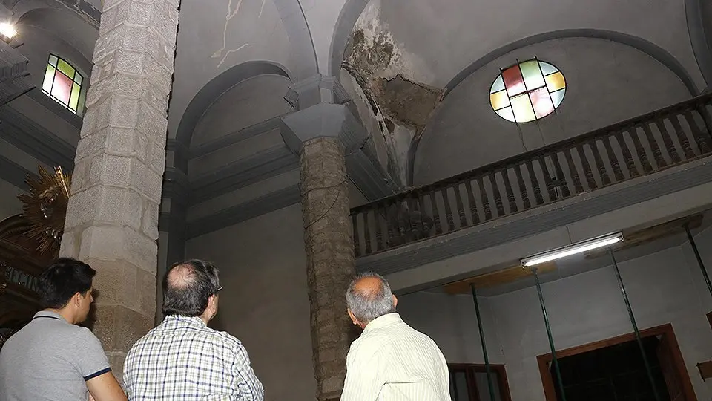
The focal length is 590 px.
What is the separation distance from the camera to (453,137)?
12977mm

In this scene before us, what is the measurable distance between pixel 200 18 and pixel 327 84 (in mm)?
2773

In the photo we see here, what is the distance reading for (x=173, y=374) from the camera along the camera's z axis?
211cm

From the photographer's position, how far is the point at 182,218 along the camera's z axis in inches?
436

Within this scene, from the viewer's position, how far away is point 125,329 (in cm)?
333

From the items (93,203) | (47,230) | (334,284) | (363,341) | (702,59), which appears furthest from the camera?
(702,59)

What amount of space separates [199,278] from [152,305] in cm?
150

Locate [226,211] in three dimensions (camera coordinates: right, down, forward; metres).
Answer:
(-2.39, 0.20, 10.87)

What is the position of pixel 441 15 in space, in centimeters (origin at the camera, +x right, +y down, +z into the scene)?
(172, -370, 1180)

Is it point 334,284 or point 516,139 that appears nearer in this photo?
point 334,284

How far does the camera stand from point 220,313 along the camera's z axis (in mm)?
10281

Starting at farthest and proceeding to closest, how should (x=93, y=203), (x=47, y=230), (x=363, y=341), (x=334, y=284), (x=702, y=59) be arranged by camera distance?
(x=702, y=59) > (x=47, y=230) > (x=334, y=284) > (x=93, y=203) > (x=363, y=341)

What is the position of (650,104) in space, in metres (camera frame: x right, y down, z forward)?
(5.67, -1.85, 11.34)

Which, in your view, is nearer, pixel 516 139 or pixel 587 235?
pixel 587 235

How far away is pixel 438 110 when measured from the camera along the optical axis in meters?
13.2

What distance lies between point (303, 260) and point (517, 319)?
450 cm

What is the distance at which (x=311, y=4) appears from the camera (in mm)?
9688

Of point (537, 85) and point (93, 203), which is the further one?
point (537, 85)

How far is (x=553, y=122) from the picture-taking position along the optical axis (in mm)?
12117

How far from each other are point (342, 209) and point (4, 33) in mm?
4802

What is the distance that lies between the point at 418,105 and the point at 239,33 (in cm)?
433

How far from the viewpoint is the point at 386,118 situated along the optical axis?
1262 centimetres

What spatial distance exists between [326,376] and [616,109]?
8.18 m
